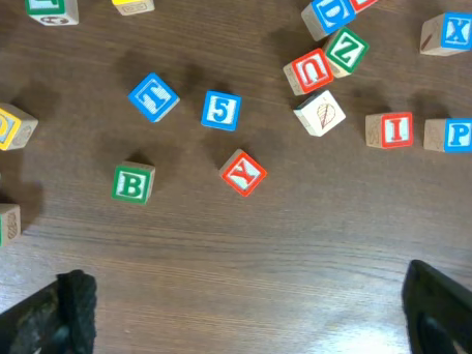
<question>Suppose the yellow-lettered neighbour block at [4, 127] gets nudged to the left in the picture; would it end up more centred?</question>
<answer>No.</answer>
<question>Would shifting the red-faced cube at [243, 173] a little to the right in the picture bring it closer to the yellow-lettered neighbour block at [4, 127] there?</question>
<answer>No.</answer>
